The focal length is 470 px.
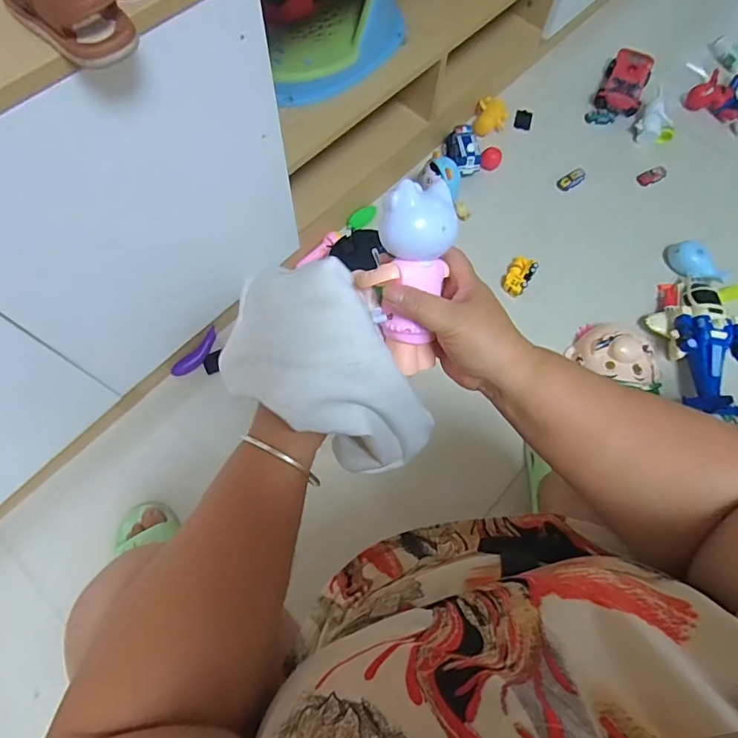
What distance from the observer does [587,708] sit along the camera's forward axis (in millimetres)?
212

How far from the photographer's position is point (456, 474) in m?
0.908

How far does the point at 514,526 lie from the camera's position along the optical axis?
1.671 ft

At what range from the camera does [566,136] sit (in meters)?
1.152

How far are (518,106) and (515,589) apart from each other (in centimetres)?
121.9

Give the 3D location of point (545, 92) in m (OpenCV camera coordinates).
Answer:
(0.427, -0.669, 1.133)

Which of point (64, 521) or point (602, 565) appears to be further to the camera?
point (64, 521)

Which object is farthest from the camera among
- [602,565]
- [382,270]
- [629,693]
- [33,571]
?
[33,571]

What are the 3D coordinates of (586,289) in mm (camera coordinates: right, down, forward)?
(547, -199, 1180)

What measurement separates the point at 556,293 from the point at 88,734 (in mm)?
1238

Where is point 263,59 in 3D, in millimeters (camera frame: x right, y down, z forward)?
(-123, -360, 545)

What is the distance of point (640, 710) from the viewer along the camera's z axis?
20.0 centimetres

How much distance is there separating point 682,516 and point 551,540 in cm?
15.0

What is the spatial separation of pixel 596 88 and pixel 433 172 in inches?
24.13

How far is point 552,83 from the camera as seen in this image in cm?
112.8

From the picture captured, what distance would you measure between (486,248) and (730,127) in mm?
663

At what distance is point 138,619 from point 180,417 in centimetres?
61.9

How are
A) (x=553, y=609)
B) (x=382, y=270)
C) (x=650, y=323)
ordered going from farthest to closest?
(x=650, y=323)
(x=382, y=270)
(x=553, y=609)

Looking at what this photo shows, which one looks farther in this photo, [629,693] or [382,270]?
[382,270]

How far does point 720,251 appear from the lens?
4.215 feet

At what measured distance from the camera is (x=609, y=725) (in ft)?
0.663

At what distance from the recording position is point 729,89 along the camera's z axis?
3.861 ft

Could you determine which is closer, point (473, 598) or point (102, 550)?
point (473, 598)
